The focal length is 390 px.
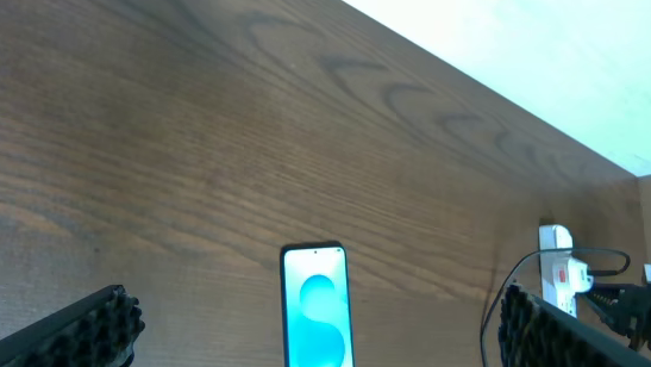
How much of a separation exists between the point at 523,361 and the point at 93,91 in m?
0.354

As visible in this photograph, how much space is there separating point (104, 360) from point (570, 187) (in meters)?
0.833

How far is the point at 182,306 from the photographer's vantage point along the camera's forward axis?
1.076 ft

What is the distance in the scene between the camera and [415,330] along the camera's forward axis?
18.22 inches

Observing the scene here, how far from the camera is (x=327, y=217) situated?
0.424 metres

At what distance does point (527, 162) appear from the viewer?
26.32 inches

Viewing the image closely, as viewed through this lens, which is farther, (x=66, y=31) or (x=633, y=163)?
(x=633, y=163)

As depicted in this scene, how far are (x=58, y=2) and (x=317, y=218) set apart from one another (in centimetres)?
30.3

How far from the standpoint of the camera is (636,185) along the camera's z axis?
3.005ft

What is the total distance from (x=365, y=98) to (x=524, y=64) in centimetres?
27.8

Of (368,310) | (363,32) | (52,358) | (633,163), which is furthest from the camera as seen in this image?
(633,163)

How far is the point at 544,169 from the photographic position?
69.7 centimetres

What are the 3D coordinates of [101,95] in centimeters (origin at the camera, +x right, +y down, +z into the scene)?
(-19.0, -7.4, 32.3)

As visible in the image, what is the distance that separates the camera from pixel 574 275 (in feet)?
1.896

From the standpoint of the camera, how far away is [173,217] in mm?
337

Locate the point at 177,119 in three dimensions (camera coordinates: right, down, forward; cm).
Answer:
(-13.6, -5.9, 35.4)

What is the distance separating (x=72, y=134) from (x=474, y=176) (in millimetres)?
507

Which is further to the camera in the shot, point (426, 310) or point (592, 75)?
point (592, 75)

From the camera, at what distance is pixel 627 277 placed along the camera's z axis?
798 millimetres

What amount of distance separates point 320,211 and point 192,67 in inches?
7.70

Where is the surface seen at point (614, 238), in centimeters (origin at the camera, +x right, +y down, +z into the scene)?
(59.9, 11.5, 79.8)

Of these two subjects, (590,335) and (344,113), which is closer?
(590,335)

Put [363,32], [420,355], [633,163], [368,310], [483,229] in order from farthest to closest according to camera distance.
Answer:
[633,163] → [483,229] → [363,32] → [420,355] → [368,310]
